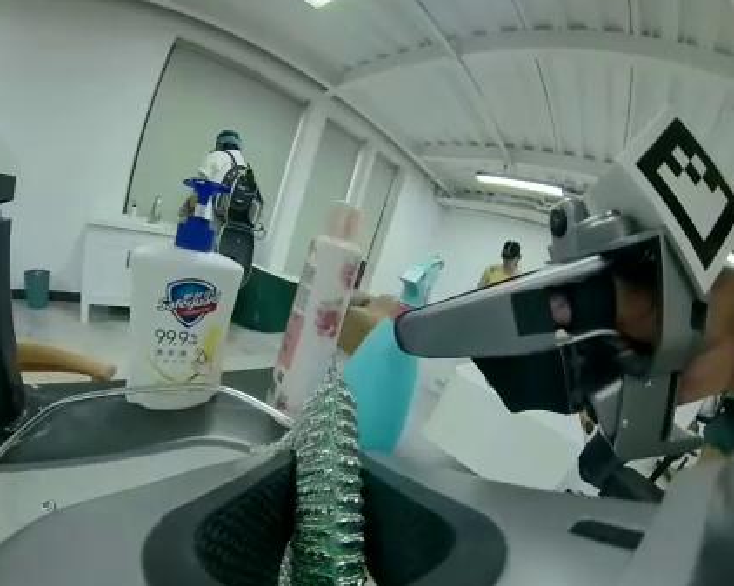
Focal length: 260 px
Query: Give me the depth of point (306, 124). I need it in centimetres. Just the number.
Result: 258.0
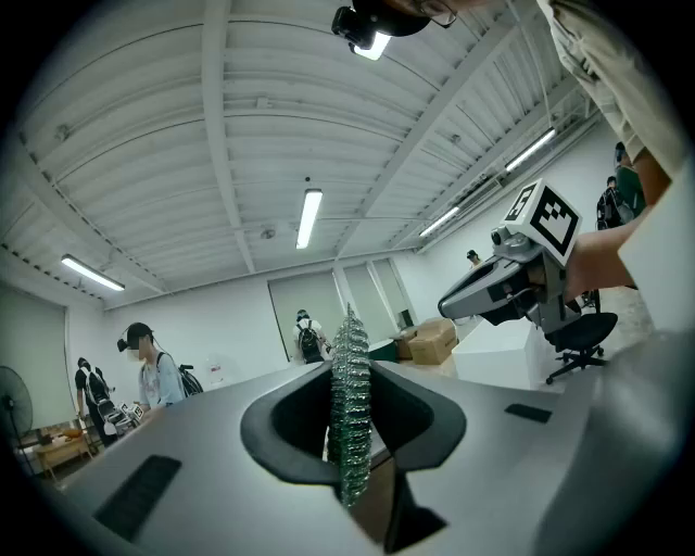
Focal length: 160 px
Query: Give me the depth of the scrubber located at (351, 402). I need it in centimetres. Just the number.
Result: 8.3
